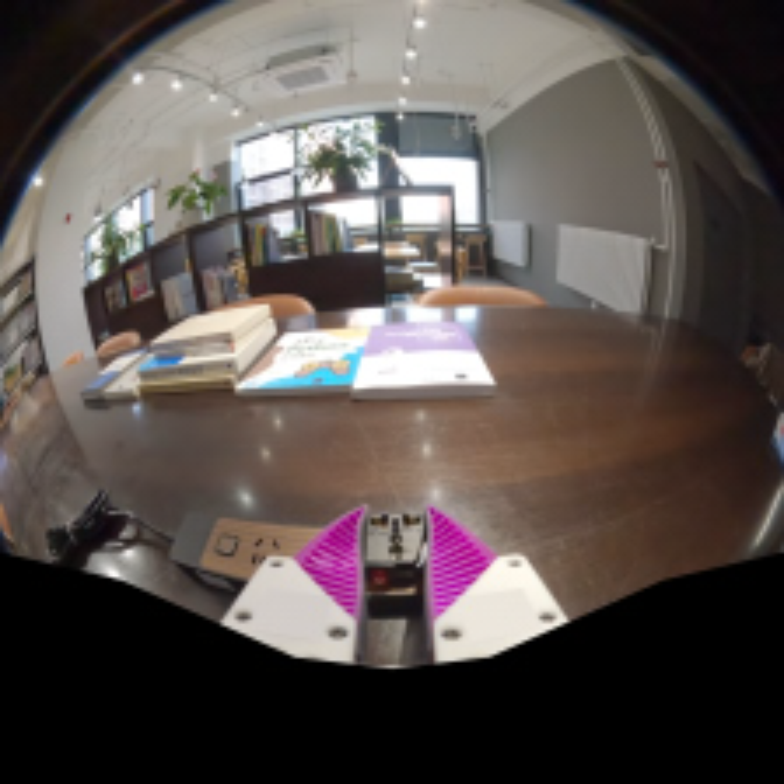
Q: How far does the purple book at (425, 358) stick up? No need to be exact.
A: 2 cm
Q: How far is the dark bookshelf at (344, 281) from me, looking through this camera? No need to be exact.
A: 151 cm
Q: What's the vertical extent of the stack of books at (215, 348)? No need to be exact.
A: 9 cm
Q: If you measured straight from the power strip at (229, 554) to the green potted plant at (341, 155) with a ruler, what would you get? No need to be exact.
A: 174 cm
